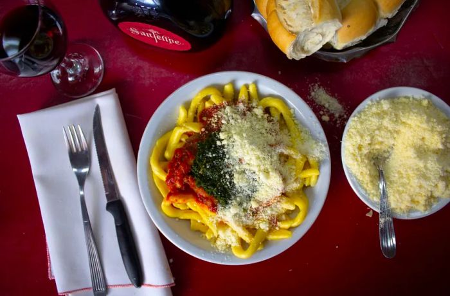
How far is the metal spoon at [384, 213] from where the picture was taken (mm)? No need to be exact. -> 692 millimeters.
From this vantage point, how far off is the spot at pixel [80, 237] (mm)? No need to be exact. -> 733 millimeters.
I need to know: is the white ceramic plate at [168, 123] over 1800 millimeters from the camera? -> No.
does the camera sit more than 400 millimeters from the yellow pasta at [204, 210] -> Yes.
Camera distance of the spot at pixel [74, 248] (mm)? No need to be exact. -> 731 millimeters.
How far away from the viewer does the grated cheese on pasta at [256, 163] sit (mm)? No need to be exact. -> 653 millimeters.
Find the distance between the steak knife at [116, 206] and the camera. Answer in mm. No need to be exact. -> 717 millimeters.
